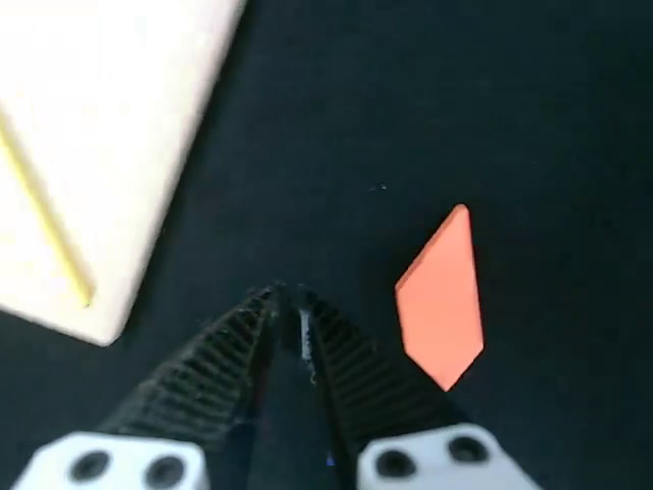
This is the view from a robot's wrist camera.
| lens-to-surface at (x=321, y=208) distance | 151 millimeters |
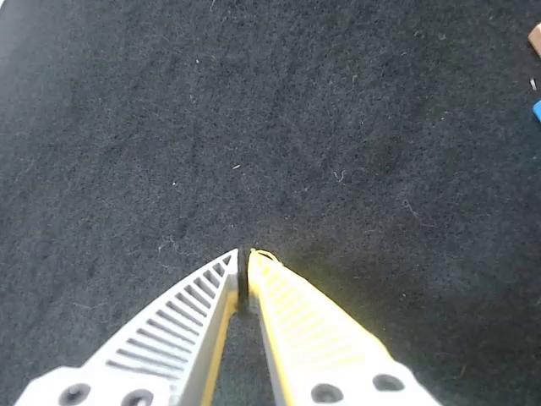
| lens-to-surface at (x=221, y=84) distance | 158 millimeters |
